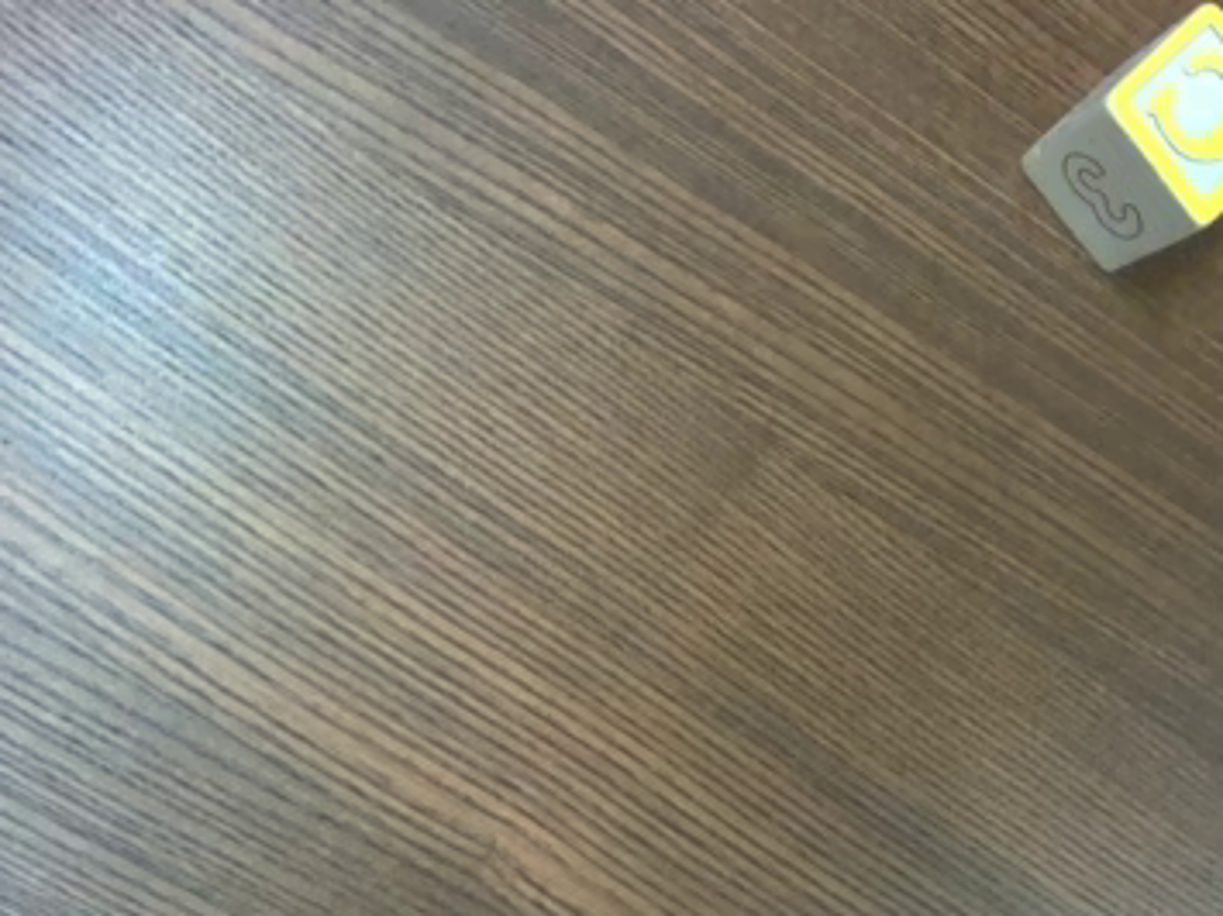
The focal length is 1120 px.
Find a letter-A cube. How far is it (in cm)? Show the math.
Pixel: (1186, 122)
Endpoints: (1110, 77), (1222, 212)
Size in the image = √((1222 - 1110)² + (212 - 77)²) = 175 px
True size ≈ 3.1 cm
Distance = focal length × true size / size in the image = 1120 × 3.1 / 175 = 19.8 cm
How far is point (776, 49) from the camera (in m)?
0.217
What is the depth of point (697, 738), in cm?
21.6
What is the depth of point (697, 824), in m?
0.216
